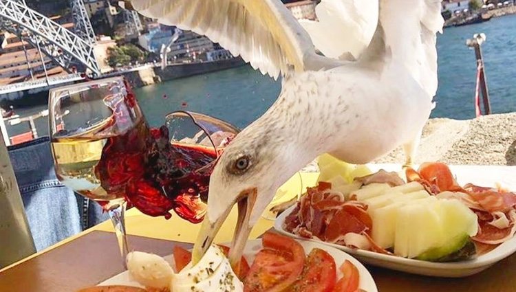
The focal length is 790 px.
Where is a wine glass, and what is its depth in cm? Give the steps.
Location: (98, 143)
Edge pixels: (86, 82), (124, 261)
Span in pixels = √((124 − 86)² + (261 − 82)²) = 183 px
Physical span ≈ 18.8 cm
Distance = focal length × physical span ÷ span in pixels = 790 × 18.8 ÷ 183 = 81.2 cm
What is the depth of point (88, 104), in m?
0.824
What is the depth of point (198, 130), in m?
0.879
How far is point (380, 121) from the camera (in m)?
0.857
